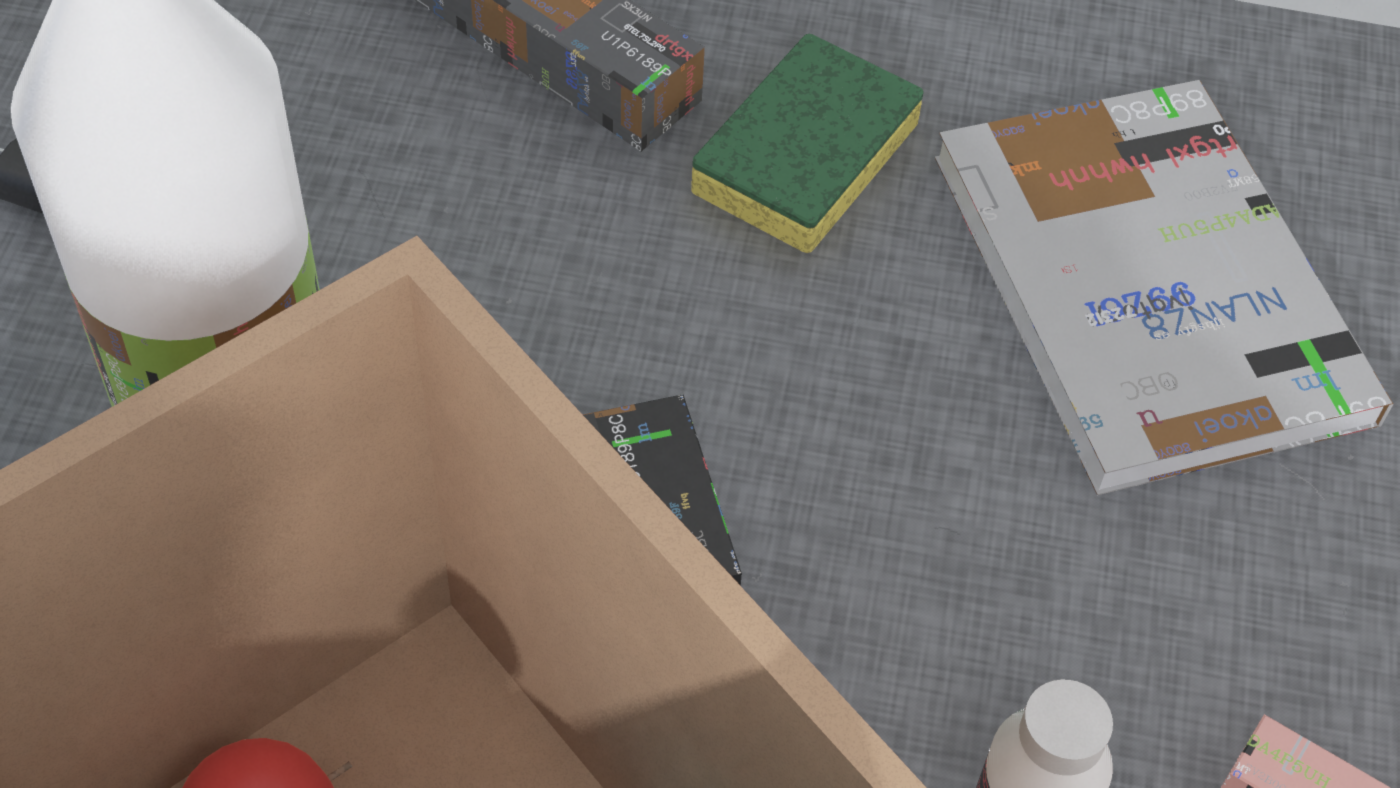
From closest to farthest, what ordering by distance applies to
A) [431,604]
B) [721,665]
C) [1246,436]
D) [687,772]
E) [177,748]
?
[721,665]
[687,772]
[177,748]
[431,604]
[1246,436]

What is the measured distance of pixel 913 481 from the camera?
2.861 feet

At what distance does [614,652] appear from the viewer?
67.9 centimetres

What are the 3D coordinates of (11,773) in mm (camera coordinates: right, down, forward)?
(-237, 131, 695)

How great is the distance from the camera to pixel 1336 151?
0.993 metres

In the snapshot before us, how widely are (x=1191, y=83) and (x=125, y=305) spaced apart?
21.38 inches

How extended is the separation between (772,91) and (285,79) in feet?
0.791

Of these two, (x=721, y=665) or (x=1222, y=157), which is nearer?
(x=721, y=665)

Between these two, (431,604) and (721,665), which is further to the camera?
(431,604)

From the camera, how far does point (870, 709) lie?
80.8cm

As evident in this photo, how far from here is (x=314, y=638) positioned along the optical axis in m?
0.770

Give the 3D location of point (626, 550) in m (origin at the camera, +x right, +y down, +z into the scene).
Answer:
(-0.022, 0.048, 0.615)

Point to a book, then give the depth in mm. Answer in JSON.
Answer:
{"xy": [1157, 286], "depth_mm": 916}

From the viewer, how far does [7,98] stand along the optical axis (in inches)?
38.61

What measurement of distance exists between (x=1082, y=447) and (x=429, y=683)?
0.300 m

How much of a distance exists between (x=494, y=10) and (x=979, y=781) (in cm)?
45.7

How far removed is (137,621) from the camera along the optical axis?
26.85 inches

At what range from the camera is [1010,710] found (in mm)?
810
